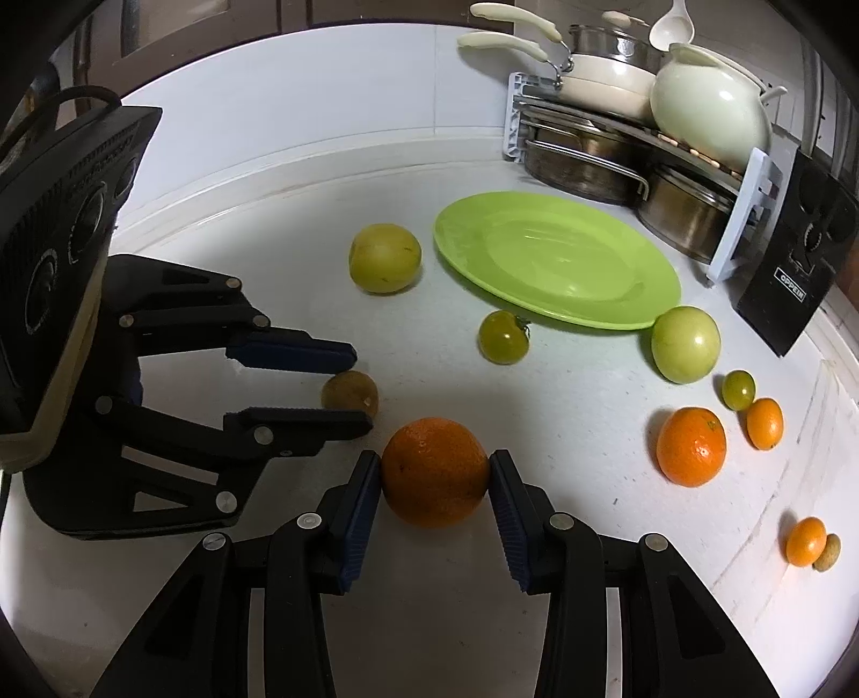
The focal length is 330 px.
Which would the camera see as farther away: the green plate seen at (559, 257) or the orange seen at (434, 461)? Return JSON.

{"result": "green plate"}

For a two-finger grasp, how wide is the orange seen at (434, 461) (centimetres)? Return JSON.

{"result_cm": 3.6}

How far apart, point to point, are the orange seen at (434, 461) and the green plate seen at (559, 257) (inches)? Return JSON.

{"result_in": 8.8}

